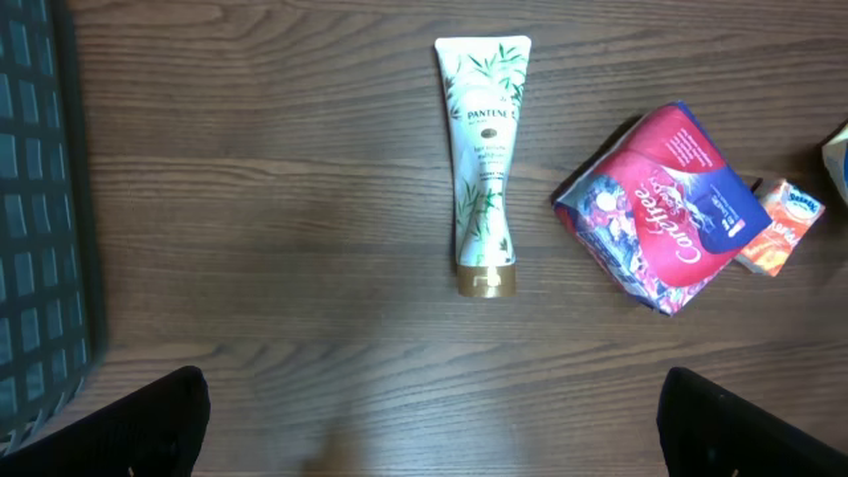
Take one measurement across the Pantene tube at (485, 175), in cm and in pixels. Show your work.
Physical span ≈ 20.9 cm
Endpoints: (482, 37), (488, 295)
Apparent span = √((488 − 482)² + (295 − 37)²) = 258 px
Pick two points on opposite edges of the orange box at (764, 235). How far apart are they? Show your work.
Physical span ≈ 7.6 cm
Endpoints: (744, 265), (798, 189)
Apparent span = √((798 − 744)² + (265 − 189)²) = 93 px
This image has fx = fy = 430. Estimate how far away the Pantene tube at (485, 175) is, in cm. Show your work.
Depth = focal length × physical span / apparent span = 430 × 20.9 / 258 = 34.8 cm
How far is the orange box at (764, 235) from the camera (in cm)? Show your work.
Depth = focal length × physical span / apparent span = 430 × 7.6 / 93 = 35.1 cm
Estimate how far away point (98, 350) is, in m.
0.37
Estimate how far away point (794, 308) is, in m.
0.41
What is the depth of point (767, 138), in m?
0.39
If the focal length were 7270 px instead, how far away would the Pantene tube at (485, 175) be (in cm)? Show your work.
Depth = focal length × physical span / apparent span = 7270 × 20.9 / 258 = 588.9 cm
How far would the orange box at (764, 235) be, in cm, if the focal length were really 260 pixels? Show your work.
Depth = focal length × physical span / apparent span = 260 × 7.6 / 93 = 21.2 cm
